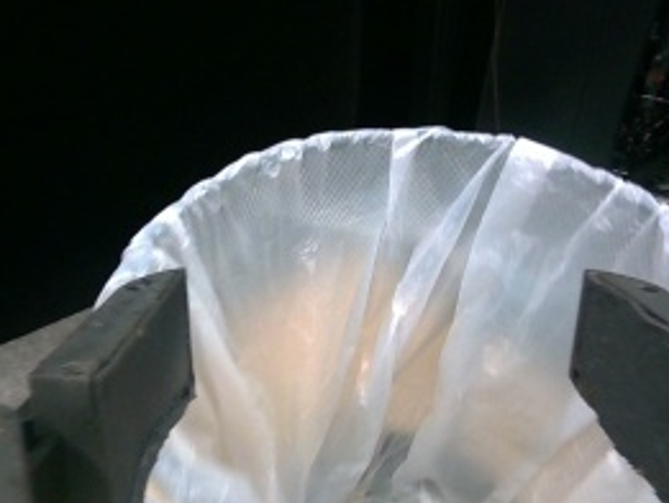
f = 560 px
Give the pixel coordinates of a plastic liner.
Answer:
(431, 342)
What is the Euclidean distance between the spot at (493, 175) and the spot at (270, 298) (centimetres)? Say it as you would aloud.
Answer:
Thirteen centimetres
